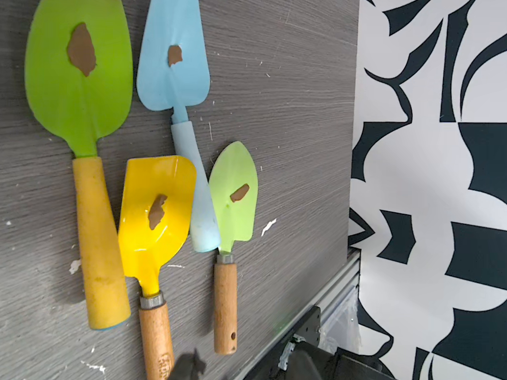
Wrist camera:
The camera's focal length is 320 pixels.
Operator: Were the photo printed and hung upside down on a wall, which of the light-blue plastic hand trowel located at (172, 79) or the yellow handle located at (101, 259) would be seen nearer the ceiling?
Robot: the yellow handle
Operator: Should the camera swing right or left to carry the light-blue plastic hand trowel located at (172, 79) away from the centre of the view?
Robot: right
